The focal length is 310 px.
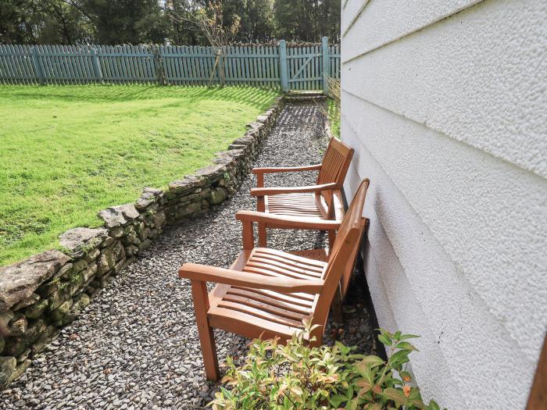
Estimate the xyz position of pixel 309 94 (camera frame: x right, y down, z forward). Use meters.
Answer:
(1.39, -4.21, 11.90)

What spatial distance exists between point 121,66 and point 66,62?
2.04 metres

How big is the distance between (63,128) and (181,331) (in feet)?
16.2

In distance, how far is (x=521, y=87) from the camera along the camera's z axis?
0.54 meters

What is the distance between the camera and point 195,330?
2361mm

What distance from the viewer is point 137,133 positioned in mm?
5504

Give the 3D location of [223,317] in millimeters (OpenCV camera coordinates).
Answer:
(-275, 614, 1699)

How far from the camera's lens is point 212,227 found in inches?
150

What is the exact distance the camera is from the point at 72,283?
2.41m

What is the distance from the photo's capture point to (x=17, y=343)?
2004 mm

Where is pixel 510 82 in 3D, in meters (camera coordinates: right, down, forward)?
(0.43, -0.22, 0.57)

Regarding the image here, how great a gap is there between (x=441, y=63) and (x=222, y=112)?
7.81 metres

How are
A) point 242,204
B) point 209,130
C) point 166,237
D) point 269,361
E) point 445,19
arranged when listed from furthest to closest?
point 209,130 → point 242,204 → point 166,237 → point 269,361 → point 445,19

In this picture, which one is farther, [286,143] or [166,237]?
[286,143]

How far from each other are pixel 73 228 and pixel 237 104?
7561 mm

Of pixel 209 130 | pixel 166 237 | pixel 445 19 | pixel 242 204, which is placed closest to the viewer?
pixel 445 19

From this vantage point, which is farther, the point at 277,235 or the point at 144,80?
the point at 144,80

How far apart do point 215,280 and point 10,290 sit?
4.60 ft

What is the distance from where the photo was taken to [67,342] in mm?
2250

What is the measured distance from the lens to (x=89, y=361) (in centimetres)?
212

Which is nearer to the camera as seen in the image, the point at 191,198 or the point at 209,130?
the point at 191,198

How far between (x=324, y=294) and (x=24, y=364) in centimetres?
204

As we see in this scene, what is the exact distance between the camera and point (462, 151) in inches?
30.4
